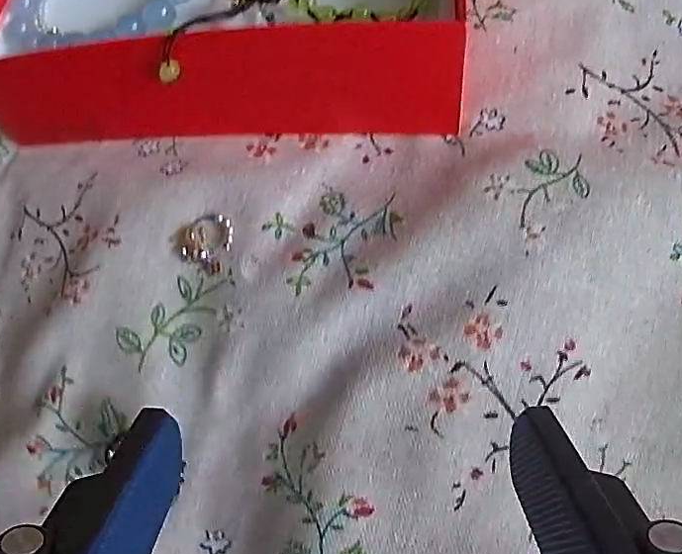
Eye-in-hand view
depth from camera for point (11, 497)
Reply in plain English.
As far as I can tell, point (11, 497) is 0.174m from the camera.
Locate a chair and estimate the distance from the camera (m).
I'd need a view that shows the chair, and this one doesn't.
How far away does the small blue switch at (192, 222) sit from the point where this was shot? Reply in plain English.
This photo doesn't show any small blue switch.
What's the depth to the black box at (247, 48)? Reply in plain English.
This image doesn't seem to have a black box in it.
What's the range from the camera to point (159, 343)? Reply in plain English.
Point (159, 343) appears at a camera distance of 0.190m.
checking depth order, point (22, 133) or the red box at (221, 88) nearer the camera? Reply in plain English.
Between point (22, 133) and the red box at (221, 88), the one more in the foreground is the red box at (221, 88).
